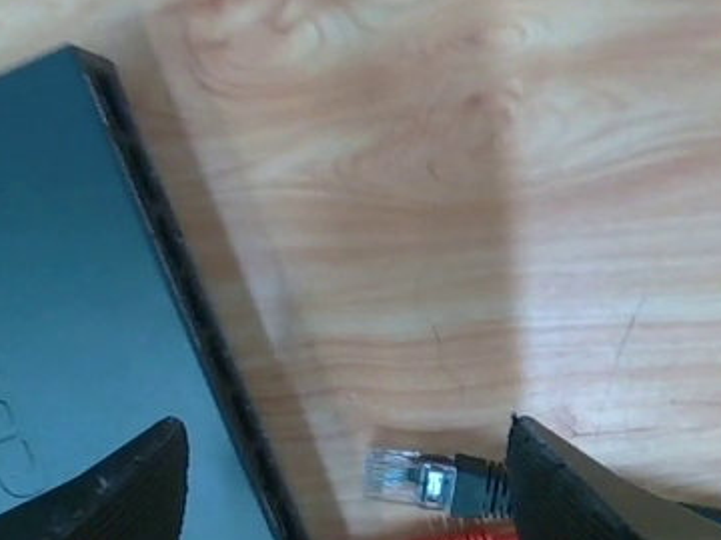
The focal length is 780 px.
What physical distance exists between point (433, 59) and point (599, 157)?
0.04 metres

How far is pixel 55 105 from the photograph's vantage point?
161 millimetres

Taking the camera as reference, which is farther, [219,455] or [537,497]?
[219,455]

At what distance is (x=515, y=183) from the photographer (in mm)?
183

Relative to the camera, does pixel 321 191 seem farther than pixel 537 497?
Yes

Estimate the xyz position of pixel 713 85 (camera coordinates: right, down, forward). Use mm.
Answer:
(80, -42, 179)

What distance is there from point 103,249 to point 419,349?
77 millimetres

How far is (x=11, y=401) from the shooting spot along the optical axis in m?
0.17

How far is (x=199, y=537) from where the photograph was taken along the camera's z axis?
17.0 centimetres

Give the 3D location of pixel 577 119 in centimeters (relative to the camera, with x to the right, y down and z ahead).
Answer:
(5.0, -3.4, 18.1)

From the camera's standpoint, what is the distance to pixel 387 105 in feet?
0.60

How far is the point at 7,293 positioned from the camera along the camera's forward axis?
0.543 feet

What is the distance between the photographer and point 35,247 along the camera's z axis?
0.539 feet

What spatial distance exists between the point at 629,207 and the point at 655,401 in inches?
1.88

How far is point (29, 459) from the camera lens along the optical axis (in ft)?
0.56

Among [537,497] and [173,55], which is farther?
[173,55]

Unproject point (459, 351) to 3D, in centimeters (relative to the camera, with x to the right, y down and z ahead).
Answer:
(2.4, 2.0, 18.9)

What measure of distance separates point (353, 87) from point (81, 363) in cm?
8.7

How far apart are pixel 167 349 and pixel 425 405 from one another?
65mm

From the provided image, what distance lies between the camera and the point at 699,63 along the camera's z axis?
7.01 inches

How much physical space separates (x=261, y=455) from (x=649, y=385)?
0.314 ft
